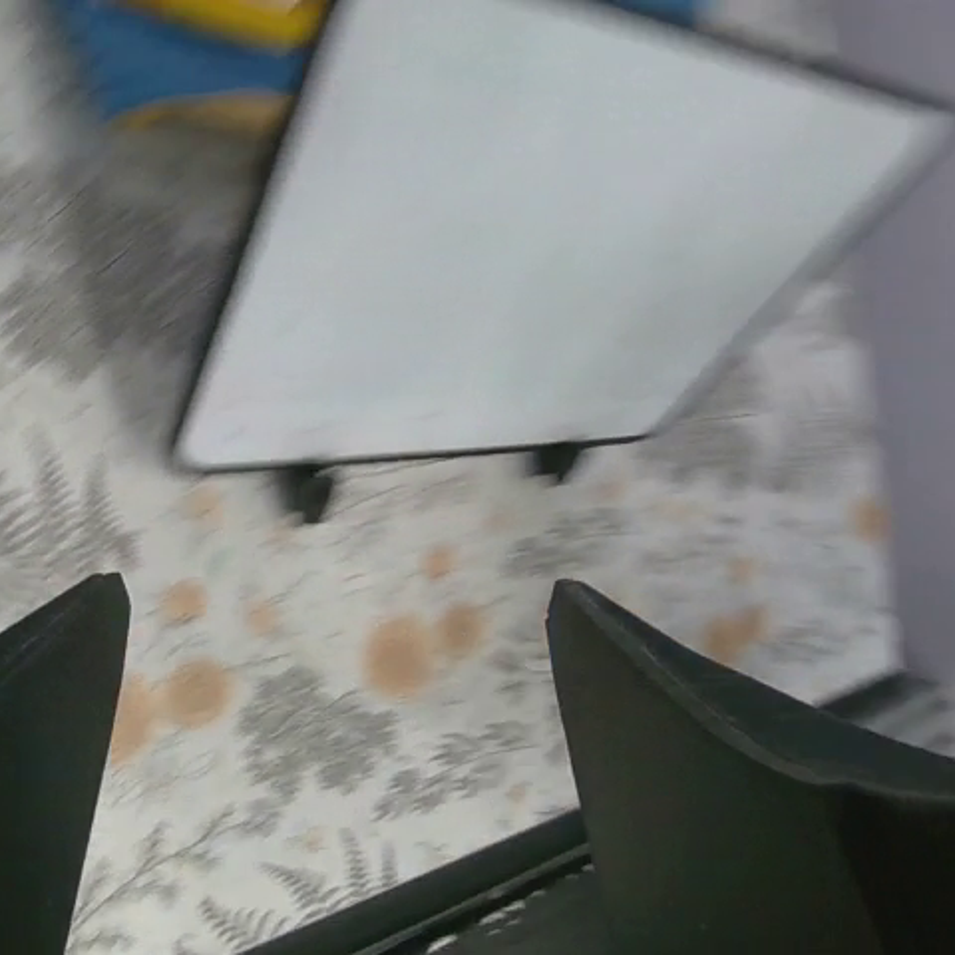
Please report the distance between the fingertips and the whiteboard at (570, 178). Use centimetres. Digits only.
21.1
